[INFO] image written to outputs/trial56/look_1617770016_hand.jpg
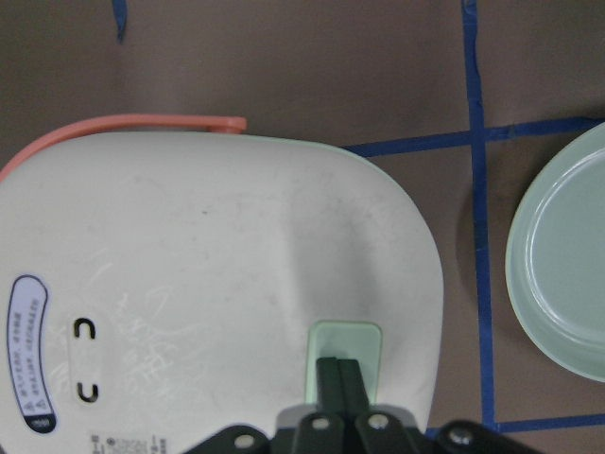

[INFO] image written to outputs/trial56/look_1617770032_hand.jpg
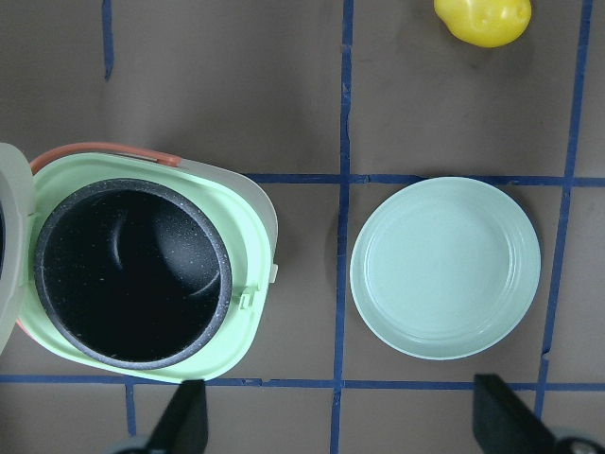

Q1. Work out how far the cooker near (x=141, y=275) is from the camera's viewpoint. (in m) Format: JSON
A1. {"value_m": 0.414}

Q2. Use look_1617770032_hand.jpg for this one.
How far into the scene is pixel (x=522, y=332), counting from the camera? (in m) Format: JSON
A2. {"value_m": 0.496}

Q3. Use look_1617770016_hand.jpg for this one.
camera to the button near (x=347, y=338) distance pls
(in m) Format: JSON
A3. {"value_m": 0.153}

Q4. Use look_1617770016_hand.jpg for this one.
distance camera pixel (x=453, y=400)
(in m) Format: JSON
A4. {"value_m": 0.358}

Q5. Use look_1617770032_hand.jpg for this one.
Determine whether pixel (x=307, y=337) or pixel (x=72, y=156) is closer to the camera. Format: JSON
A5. {"value": "pixel (x=72, y=156)"}

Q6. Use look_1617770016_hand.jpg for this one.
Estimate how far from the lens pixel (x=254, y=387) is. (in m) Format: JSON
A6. {"value_m": 0.158}

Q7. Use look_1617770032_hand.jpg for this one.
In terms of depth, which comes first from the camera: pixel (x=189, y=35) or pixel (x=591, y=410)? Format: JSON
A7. {"value": "pixel (x=189, y=35)"}

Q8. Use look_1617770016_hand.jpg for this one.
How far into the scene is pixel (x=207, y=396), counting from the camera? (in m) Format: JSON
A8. {"value_m": 0.160}

